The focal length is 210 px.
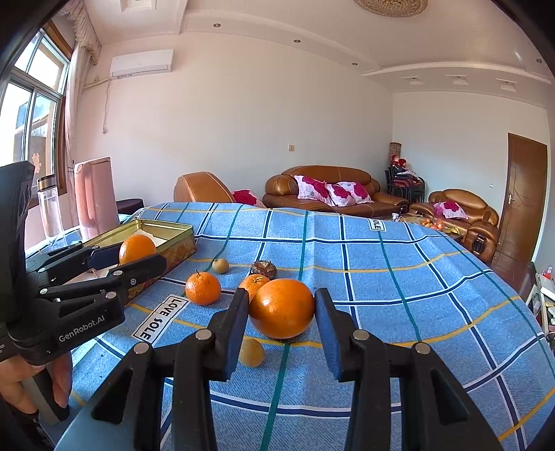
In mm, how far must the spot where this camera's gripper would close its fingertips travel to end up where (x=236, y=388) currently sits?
104

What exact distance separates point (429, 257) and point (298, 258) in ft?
0.801

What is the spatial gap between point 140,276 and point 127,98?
9.211 ft

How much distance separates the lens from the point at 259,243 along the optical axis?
1.368 ft

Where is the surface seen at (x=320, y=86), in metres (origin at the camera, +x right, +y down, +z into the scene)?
(0.643, -2.412, 2.701)

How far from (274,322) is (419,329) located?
0.692 feet

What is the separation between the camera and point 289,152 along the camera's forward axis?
286.7cm

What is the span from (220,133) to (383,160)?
127.67 inches

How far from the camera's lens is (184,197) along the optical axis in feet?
4.929

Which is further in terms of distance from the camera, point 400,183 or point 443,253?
point 400,183

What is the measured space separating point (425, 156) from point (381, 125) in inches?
43.10

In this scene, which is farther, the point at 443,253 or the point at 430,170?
the point at 430,170

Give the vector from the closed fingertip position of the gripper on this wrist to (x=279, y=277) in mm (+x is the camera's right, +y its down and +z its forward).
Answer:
(-2, 23, 198)

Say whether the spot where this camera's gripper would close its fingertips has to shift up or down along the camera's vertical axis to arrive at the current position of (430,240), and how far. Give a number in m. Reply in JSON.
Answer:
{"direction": "up", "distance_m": 0.033}

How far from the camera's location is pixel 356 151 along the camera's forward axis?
3.396m

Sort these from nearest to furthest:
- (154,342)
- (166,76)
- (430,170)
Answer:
(154,342) → (166,76) → (430,170)

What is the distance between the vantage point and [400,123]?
3.480 m

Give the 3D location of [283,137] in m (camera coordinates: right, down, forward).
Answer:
(0.044, -1.422, 2.744)

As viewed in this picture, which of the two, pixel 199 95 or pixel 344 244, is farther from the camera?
pixel 199 95

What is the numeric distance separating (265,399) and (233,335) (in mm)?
113

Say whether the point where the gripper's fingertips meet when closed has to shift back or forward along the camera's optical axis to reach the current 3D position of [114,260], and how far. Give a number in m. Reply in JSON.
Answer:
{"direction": "forward", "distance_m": 0.020}

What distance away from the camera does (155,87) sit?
1.724 m

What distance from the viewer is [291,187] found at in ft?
8.465

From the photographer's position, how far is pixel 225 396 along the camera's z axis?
0.140 m

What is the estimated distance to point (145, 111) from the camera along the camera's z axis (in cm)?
179.5

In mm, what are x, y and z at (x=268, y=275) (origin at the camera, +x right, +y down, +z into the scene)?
(-17, 54, 310)

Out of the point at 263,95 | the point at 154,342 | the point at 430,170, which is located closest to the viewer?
the point at 154,342
